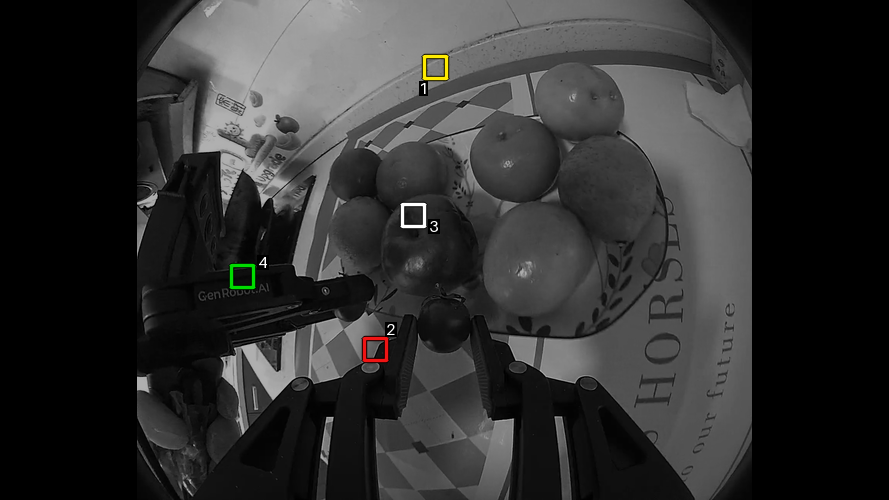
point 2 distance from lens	21.5 cm.
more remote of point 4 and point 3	Point 3.
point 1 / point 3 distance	24.7 cm.
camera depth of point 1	23.4 cm.
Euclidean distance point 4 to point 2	16.9 cm.
